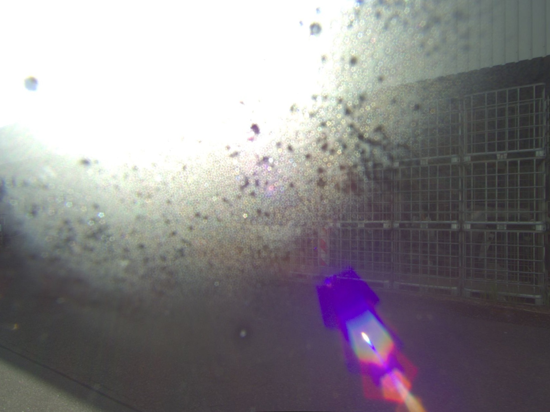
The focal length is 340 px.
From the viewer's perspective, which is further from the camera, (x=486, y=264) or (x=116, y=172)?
(x=116, y=172)

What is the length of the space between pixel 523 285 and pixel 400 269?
2.58 meters

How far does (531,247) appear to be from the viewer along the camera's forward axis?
20.6 feet

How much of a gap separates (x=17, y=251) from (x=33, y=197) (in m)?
7.54

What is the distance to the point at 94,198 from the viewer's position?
77.3ft

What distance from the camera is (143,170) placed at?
25223mm

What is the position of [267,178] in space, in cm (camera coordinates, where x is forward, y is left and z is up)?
(2531, 50, 195)

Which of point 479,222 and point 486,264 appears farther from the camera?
point 486,264

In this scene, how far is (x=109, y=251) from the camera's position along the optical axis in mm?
13111

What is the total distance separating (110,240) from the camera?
14589 mm

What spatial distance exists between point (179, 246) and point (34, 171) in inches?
953

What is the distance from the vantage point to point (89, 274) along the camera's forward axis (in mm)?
8868

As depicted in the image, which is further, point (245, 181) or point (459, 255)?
point (245, 181)

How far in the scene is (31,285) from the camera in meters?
7.47

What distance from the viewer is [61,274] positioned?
891 cm

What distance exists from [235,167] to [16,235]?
40.3ft

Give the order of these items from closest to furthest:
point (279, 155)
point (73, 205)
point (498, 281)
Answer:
point (498, 281) < point (279, 155) < point (73, 205)

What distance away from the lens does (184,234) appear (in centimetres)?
1159

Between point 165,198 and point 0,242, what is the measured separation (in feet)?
38.7

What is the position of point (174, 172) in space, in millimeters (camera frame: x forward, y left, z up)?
(25446, 7379, 2375)

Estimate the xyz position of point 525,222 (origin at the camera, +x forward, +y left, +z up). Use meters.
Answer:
(5.21, -4.03, -0.26)

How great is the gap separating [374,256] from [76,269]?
8.07m

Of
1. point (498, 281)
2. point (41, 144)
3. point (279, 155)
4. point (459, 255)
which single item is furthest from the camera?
point (279, 155)
